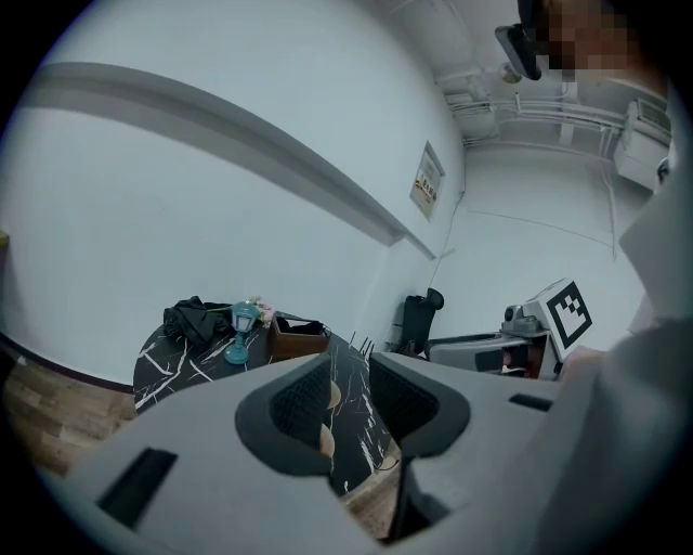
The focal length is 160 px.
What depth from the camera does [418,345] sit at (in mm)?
1444

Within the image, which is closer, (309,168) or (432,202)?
(309,168)

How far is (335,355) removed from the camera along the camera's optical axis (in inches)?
25.46

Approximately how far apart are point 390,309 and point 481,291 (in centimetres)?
92.8

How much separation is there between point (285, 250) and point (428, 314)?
140.9 centimetres

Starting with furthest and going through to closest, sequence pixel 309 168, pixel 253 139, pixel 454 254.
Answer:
pixel 454 254 > pixel 309 168 > pixel 253 139

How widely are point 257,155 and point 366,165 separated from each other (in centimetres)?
52.8

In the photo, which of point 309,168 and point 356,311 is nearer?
point 309,168

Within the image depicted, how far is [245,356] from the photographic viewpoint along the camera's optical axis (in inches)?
16.06

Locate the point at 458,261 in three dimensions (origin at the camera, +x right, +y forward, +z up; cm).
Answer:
(115.5, 153.5, 13.6)

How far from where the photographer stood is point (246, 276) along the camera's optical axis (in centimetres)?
68.6

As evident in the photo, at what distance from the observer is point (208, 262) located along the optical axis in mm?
563

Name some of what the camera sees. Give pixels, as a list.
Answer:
- bowl [328, 440]

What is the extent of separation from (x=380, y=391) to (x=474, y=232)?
1.976m

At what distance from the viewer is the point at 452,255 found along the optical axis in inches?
62.76

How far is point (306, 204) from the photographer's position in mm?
782

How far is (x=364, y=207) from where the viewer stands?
1024 mm

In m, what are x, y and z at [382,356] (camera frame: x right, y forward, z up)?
(0.022, 0.099, -0.053)
